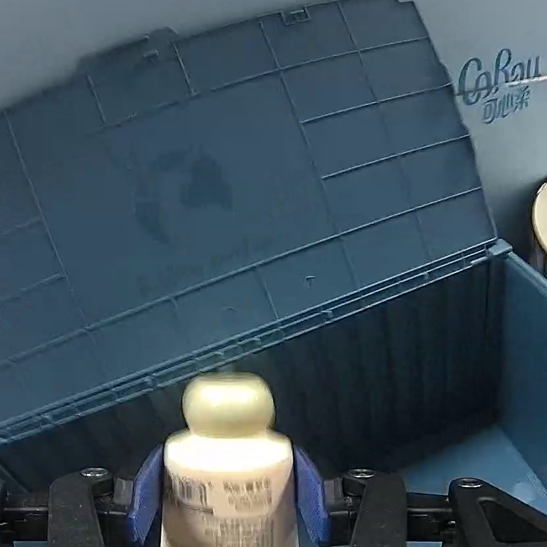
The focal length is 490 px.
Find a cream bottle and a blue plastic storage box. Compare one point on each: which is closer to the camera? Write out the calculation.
Cream bottle: at (229, 517), depth ≈ 11.3 cm
Blue plastic storage box: at (262, 195), depth ≈ 13.3 cm
Comparison: 11.3 < 13.3
Closer to the camera: cream bottle
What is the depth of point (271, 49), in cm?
12.4
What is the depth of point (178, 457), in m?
0.12
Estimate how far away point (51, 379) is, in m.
0.14
